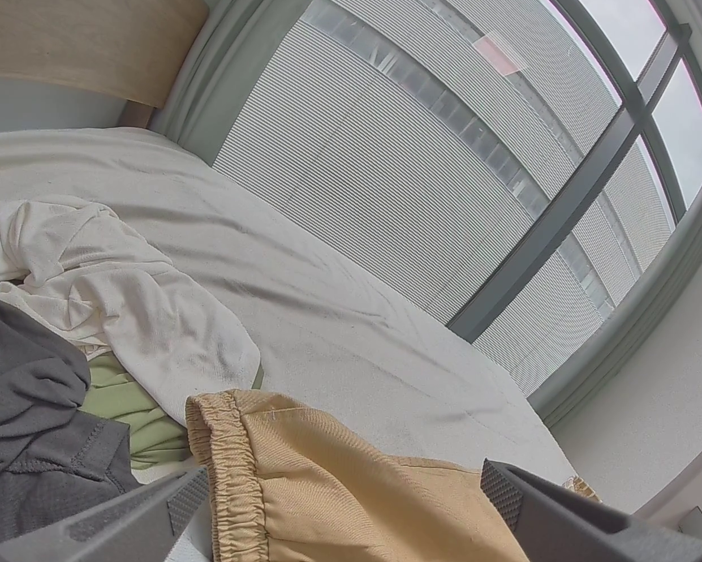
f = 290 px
Prompt: am i right that the spot at <351, 466> is further from camera than the spot at <492, 172>
Response: No

Prompt: Tell me the distance between the spot at <134, 561> and the spot at <492, 172>. [cm] Digits only.
Response: 141.9

Prompt: Give the depth of the spot at <115, 446> relative to the camera. [cm] Digits only.
Response: 12.9

Prompt: How far would I have to move to get from the spot at <115, 446> to the spot at <351, 466> in a straight line, in cm? Digits only.
Response: 17.3

Prompt: I'd like to know which is nearer the camera: the spot at <160, 118> or the spot at <197, 254>.
Response: spot at <197, 254>

Prompt: From this vantage point, how far off is the spot at <134, 561>, in cm? Digits only.
Response: 3.6

Prompt: What depth does the camera see the spot at <133, 460> at, in cm? Digits only.
Response: 14.1

Prompt: The spot at <133, 460> and the spot at <197, 254>: distance, in cm? Digits only.
Response: 31.8

